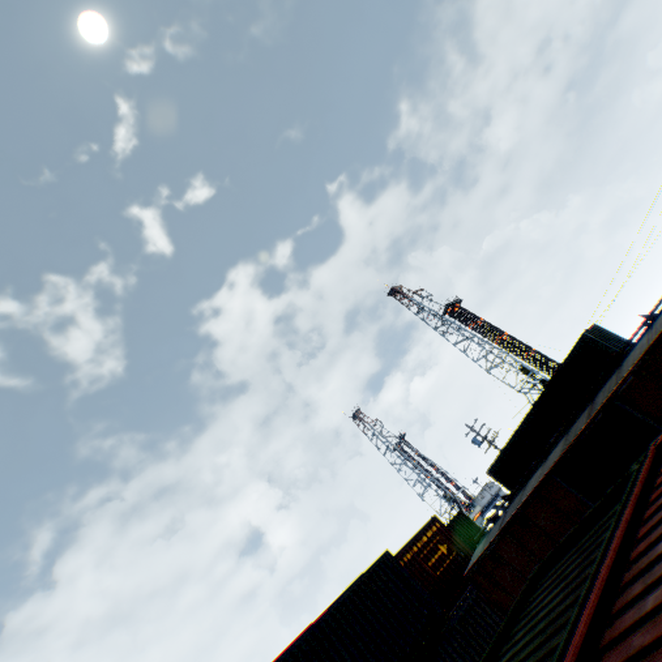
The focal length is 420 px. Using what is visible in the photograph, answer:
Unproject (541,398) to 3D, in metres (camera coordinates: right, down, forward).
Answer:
(12.99, 4.14, 26.89)

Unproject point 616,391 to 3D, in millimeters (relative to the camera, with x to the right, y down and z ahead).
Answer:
(6316, 1302, 9687)

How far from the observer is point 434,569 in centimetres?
1975

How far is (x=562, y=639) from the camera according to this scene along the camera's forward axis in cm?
302

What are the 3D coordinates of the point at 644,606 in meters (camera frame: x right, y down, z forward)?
(1.81, 1.59, 2.59)

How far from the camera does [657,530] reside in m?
3.28

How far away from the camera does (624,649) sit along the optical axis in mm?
2433

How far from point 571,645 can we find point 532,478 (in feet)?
35.9

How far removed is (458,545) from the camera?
21215mm

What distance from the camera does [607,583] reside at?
10.5 feet

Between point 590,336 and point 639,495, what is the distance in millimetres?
23362

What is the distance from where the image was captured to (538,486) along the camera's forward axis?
11.4 metres

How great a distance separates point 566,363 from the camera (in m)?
25.4

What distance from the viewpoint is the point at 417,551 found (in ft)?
66.5
